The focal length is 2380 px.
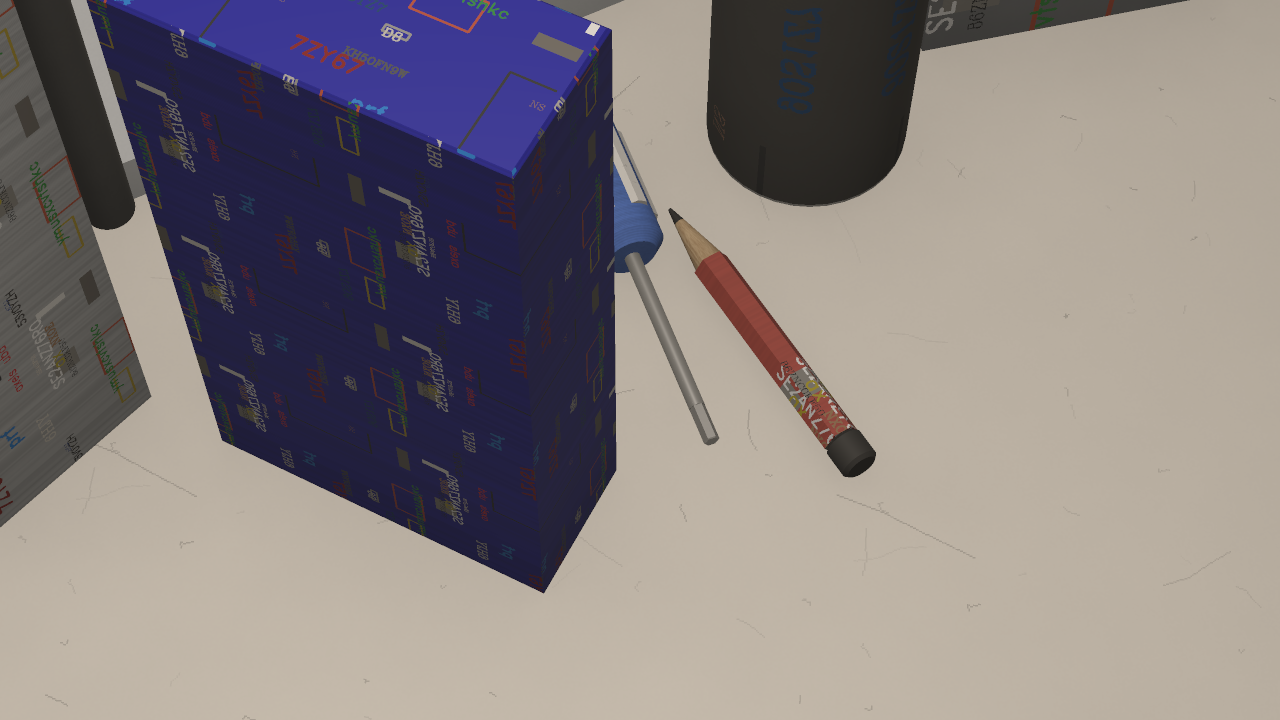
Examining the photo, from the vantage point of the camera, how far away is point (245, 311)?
1.706 ft

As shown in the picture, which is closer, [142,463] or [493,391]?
[493,391]

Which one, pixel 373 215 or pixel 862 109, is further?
pixel 862 109

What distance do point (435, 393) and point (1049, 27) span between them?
9.36 inches

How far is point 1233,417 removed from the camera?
59.4 centimetres

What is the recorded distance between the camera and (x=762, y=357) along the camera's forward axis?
0.595 m

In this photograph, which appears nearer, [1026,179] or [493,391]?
[493,391]

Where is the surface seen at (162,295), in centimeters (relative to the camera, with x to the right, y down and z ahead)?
(-12.2, -1.7, 61.1)

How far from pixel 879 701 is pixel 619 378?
10.6cm

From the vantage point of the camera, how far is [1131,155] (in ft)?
2.082

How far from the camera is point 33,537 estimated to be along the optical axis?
576 mm

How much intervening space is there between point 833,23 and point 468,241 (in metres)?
0.145

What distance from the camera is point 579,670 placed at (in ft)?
1.834

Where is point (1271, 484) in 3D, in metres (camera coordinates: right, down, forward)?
(0.155, 0.031, 0.585)

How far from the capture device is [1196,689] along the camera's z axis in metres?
0.557

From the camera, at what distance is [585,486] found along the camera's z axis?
563mm

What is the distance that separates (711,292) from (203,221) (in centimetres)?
15.6

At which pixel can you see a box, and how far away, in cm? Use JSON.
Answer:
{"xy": [392, 248], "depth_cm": 46.3}
